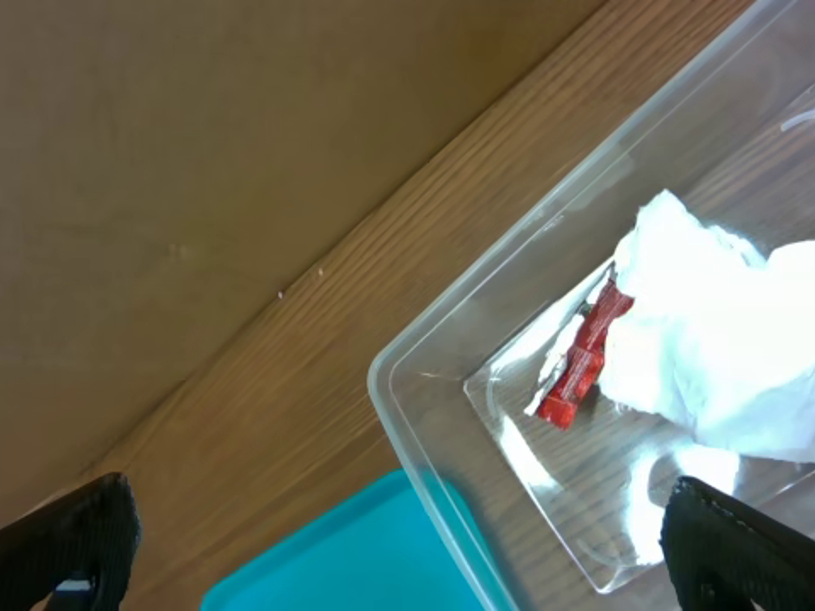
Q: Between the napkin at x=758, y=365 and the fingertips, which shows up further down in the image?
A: the fingertips
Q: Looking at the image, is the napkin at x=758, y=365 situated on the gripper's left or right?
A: right
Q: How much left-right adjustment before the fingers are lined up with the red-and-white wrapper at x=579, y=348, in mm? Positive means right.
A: 106
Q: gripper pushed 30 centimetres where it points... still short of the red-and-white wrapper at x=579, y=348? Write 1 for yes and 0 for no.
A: 0
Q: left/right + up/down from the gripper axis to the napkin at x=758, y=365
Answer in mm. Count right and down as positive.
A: 175, 67
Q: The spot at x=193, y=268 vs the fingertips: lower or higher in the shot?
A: higher
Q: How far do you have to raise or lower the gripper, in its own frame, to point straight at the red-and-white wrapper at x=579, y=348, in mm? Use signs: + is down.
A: 88
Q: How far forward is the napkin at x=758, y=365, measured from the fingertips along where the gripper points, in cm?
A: 15.9
